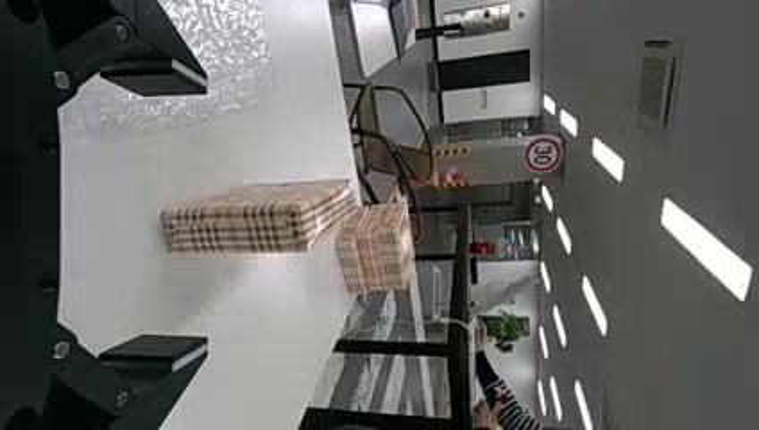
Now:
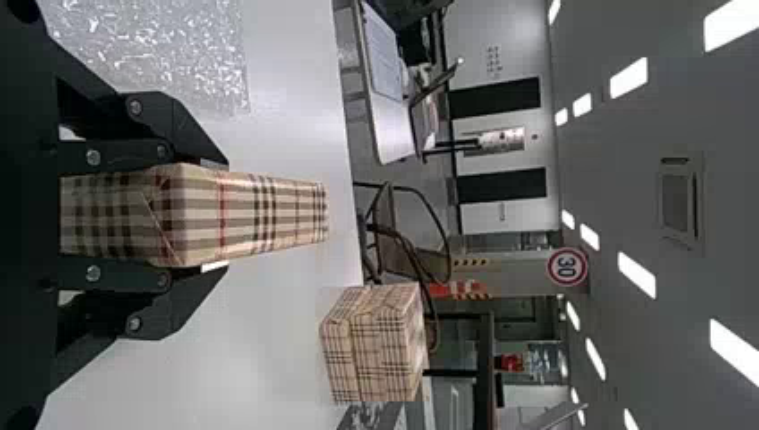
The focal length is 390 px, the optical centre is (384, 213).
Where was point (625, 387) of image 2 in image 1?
[588, 260]
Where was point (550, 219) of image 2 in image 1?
[531, 104]
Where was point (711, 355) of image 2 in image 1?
[662, 232]
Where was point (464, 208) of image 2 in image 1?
[445, 96]
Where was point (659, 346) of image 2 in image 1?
[619, 223]
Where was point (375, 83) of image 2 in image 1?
out of view
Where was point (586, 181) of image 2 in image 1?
[569, 65]
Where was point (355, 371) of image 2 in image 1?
[362, 271]
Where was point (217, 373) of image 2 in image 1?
[279, 284]
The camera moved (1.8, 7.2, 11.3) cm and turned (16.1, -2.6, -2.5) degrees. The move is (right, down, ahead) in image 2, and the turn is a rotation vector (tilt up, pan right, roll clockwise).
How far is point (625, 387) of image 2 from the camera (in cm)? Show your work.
Match in image 1: (588, 260)
Lens distortion: small
Corrected for the turn = (588, 260) rotated by (-16.1, 2.6, 2.5) degrees = (624, 392)
Parallax in y = 392 - 387 = 5 px, too small to triangulate
Estimated depth ≈ 526.4 cm
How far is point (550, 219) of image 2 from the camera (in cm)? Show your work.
Match in image 1: (531, 104)
Lens distortion: small
Corrected for the turn = (531, 104) rotated by (-16.1, 2.6, 2.5) degrees = (548, 222)
Parallax in y = 222 - 219 = 3 px, too small to triangulate
Estimated depth ≈ 817.0 cm
